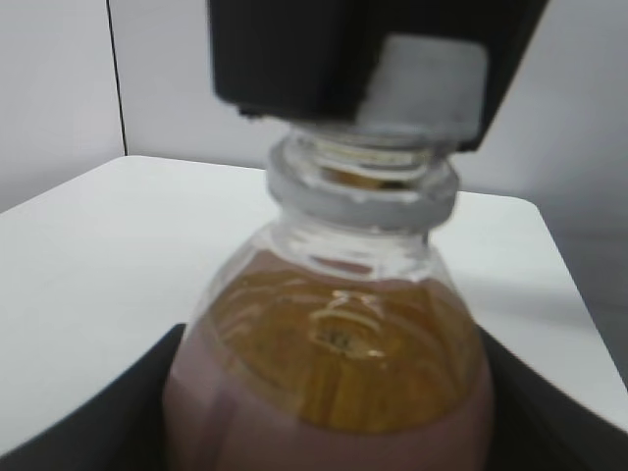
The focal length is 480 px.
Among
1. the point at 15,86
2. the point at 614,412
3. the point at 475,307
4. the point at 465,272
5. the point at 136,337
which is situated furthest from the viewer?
the point at 15,86

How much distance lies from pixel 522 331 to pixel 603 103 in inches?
14.41

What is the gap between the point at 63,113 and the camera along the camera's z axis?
25.81 inches

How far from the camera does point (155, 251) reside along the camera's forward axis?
47.5 centimetres

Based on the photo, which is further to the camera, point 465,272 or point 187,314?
point 465,272

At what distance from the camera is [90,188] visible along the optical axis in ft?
2.022

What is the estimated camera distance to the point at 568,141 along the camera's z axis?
0.619 meters

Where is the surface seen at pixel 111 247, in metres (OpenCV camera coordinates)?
(-0.200, 0.028, 0.479)

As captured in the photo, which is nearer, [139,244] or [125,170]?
[139,244]

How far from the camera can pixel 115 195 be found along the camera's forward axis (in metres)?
0.597

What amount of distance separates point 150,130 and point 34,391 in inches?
20.21

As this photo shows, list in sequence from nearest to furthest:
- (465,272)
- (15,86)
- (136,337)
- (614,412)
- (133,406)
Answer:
(133,406)
(614,412)
(136,337)
(465,272)
(15,86)

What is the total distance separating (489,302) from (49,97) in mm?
584

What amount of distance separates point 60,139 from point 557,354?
637 millimetres

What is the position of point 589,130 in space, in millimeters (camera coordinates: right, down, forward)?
(345, -110, 610)

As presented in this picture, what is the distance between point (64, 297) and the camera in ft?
1.308

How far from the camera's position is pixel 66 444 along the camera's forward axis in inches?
2.50

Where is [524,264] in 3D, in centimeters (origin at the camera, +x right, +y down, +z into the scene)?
(20.9, 4.5, 48.1)

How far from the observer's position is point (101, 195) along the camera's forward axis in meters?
0.595

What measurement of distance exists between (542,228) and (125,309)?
0.451 meters

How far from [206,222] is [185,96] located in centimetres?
26.3

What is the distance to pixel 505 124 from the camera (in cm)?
62.5

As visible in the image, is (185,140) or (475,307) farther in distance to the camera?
(185,140)
